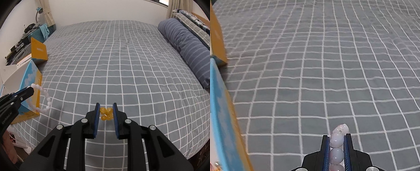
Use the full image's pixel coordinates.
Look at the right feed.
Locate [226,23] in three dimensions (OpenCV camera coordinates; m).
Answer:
(-0.442, -0.312, 0.695)

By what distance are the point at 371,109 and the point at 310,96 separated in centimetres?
12.3

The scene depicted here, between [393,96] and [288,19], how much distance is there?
53.3cm

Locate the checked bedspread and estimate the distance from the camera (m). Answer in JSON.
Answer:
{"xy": [363, 45], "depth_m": 0.491}

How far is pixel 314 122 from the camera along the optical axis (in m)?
0.285

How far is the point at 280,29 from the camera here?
23.16 inches

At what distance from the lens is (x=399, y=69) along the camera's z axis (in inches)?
15.82

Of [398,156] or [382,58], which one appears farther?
[382,58]

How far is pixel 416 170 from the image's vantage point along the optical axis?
20.7 cm

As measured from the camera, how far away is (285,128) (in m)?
0.277

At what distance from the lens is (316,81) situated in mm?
364

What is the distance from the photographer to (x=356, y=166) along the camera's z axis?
0.075m

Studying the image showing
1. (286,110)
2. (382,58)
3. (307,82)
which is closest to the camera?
(286,110)

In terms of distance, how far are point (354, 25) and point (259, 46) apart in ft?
1.188

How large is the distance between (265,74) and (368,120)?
0.843 ft

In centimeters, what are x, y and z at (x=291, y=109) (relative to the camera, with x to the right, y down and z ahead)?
(-4.5, 4.5, 30.7)

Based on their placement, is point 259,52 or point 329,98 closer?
point 329,98

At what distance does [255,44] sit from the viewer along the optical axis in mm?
512
